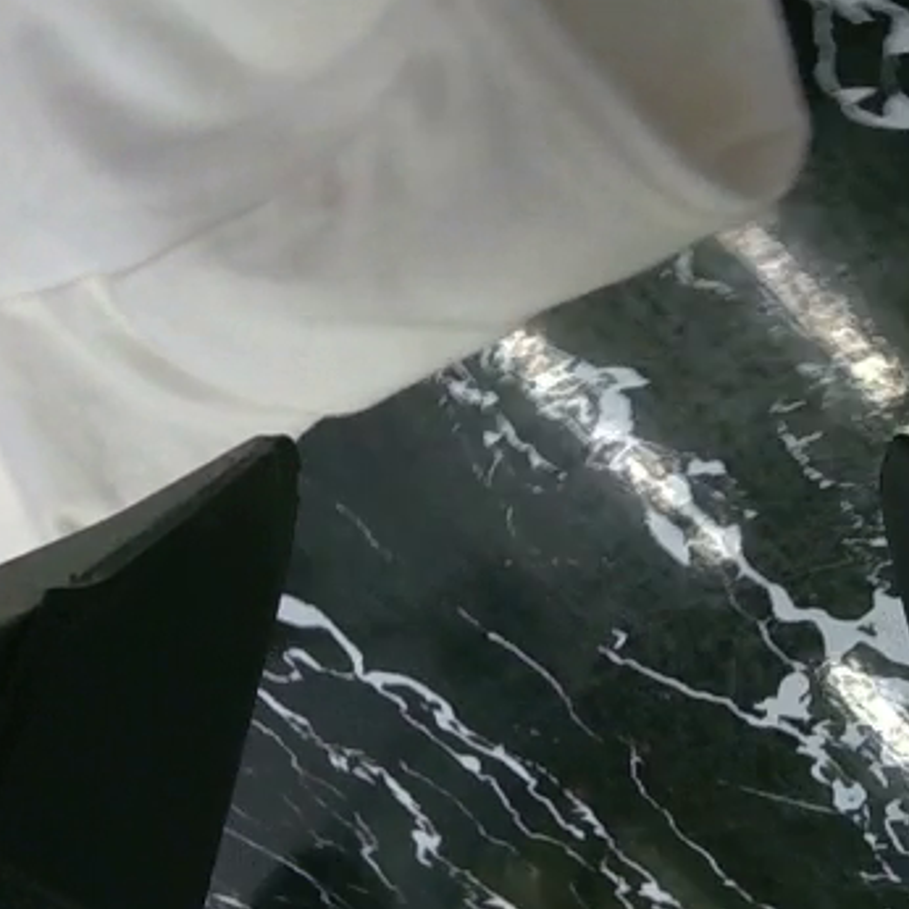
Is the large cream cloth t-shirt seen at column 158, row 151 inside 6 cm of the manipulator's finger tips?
No.

